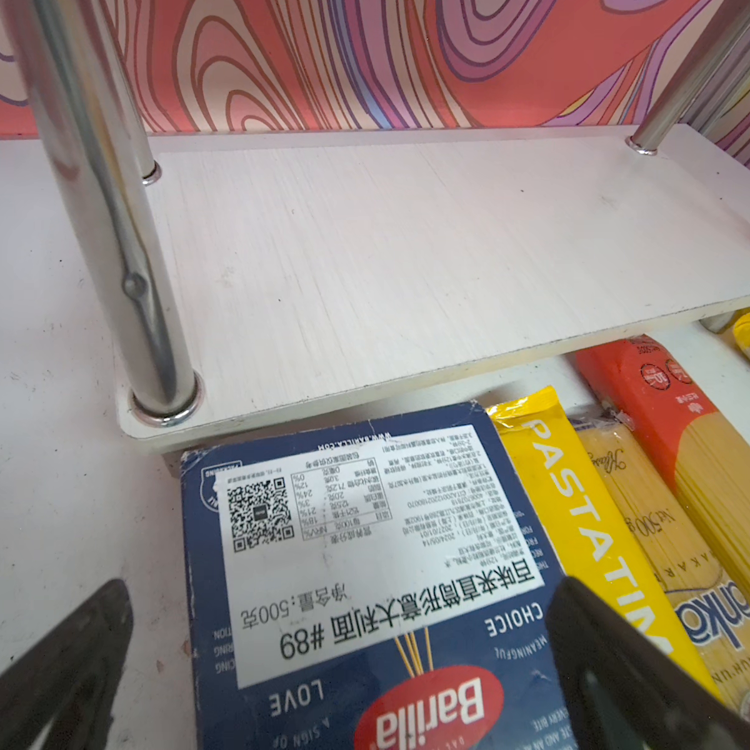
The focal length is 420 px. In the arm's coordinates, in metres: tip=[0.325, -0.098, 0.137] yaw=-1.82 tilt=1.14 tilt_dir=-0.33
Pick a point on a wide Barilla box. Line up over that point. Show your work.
Wide Barilla box: pixel (377, 574)
Where the gripper would land: (309, 640)
Gap right in the image ≈ 0.024 m
Gap up in the image ≈ 0.020 m
Image right, in the arm's axes = (cos(yaw), sin(yaw)) = (cos(-1.82), sin(-1.82)) = (-0.247, -0.969)
Image up, in the arm's axes = (-sin(yaw), cos(yaw)) = (0.969, -0.247)
Move = gap right × image right + gap up × image up = 0.024 × (-0.247, -0.969) + 0.020 × (0.969, -0.247) = (0.013, -0.028) m
Goal = tip + move = (0.325, -0.098) + (0.013, -0.028) = (0.338, -0.126) m
Length of the move = √(0.013² + (-0.028)²) = 0.031 m
Lined up before moving (within 0.02 m)? 0.031 ≥ 0.02, so no
